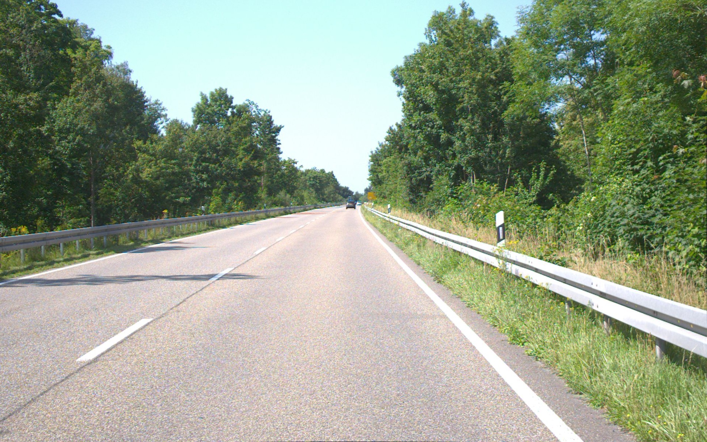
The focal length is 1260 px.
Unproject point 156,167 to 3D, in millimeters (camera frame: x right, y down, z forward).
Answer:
(-11228, -2828, 72857)

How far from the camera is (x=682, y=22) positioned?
19.4 meters

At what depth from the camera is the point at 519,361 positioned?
11.9 metres

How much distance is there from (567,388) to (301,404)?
2263 millimetres

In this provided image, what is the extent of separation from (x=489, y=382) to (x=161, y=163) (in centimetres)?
6456

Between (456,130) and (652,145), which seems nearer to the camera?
(652,145)

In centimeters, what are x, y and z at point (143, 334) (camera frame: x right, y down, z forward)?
(-235, 133, 1430)

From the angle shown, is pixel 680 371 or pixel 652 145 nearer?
pixel 680 371

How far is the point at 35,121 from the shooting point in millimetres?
43062

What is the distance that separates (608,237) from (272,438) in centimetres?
1661

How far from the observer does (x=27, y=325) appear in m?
15.4

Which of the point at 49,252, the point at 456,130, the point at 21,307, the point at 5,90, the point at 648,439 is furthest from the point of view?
the point at 456,130

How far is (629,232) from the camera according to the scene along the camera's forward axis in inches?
927

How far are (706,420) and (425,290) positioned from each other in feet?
45.6

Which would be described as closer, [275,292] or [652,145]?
[275,292]

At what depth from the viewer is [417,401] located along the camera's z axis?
9722mm

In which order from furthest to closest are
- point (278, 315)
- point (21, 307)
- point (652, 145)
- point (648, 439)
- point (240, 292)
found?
point (652, 145) > point (240, 292) > point (21, 307) > point (278, 315) > point (648, 439)

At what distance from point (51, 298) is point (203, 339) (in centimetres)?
632

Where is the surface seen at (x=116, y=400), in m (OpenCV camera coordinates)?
(-1.80, 1.40, 9.67)

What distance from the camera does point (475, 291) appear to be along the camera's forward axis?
61.3 ft

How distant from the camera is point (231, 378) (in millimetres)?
10803

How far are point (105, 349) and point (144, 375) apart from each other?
1918mm

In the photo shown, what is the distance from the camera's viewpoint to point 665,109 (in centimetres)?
2104
